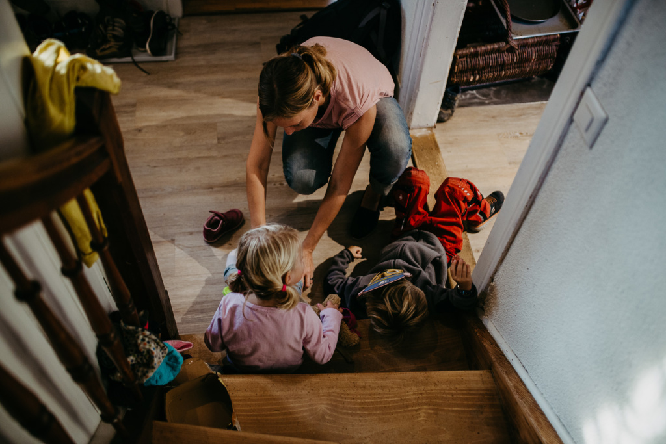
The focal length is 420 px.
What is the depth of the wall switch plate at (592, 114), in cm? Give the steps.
Opposite edges: (588, 86), (590, 148)
Physical size parallel to the image plane ≈ 12.2 cm
Apparent size = sqrt((590 - 588)^2 + (148 - 86)^2) = 62 px
Distance = focal length * physical size / apparent size = 420 * 12.2 / 62 = 82.6 cm
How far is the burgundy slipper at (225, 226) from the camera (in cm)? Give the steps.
Opposite edges: (204, 223), (243, 223)
Physical size parallel to the image plane ≈ 17.0 cm
Apparent size = 243 - 204 = 39 px
Distance = focal length * physical size / apparent size = 420 * 17.0 / 39 = 183.1 cm
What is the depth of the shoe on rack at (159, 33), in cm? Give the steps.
Opposite edges: (162, 10), (155, 56)
Physical size parallel to the image plane ≈ 28.3 cm
Apparent size = sqrt((162 - 155)^2 + (56 - 10)^2) = 47 px
Distance = focal length * physical size / apparent size = 420 * 28.3 / 47 = 252.9 cm
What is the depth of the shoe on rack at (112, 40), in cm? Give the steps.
Opposite edges: (87, 48), (131, 47)
Physical size parallel to the image plane ≈ 26.7 cm
Apparent size = sqrt((131 - 87)^2 + (48 - 47)^2) = 44 px
Distance = focal length * physical size / apparent size = 420 * 26.7 / 44 = 254.9 cm
